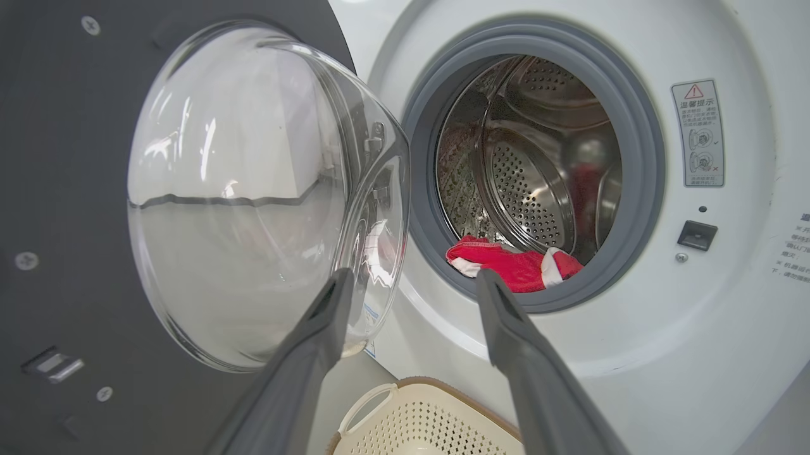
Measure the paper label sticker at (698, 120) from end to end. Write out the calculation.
Real size ≈ 7.9 cm
Edges: (693, 81), (707, 186)
Size in pixels = √((707 − 693)² + (186 − 81)²) = 106 px
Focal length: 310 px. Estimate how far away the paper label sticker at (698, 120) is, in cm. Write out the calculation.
Depth = focal length × real size / size in pixels = 310 × 7.9 / 106 = 23.1 cm
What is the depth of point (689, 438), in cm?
26.2
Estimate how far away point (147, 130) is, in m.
0.150
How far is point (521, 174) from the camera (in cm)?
69.7
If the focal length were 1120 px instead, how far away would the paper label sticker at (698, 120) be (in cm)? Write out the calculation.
Depth = focal length × real size / size in pixels = 1120 × 7.9 / 106 = 83.5 cm
